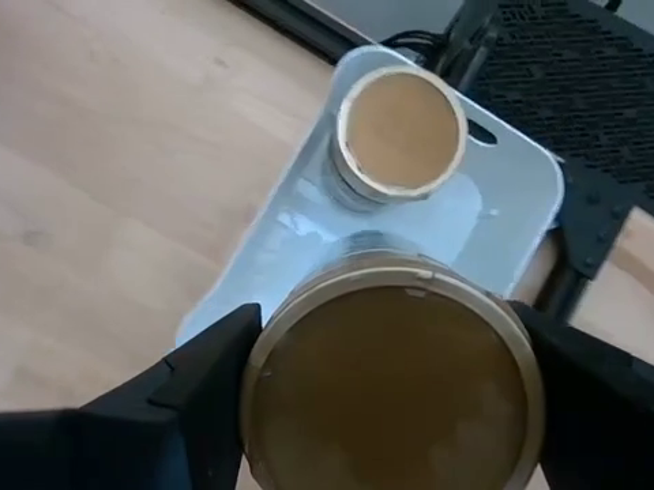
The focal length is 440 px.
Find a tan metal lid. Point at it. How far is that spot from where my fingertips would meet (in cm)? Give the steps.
Where the fingertips would meet: at (384, 323), depth ≈ 10.9 cm
Tan metal lid: at (391, 392), depth ≈ 7.8 cm
Ahead = object depth − fingertip depth = 7.8 − 10.9 = -3.1 cm
Right of the fingertips ≈ -0.2 cm
Down from the fingertips ≈ 0.7 cm
Distance = √(ahead² + right² + down²) = √((-3.1)² + (-0.2)² + 0.7²) = 3.2 cm
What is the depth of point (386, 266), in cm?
7.8
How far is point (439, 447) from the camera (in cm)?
7.9
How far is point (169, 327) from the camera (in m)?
0.29
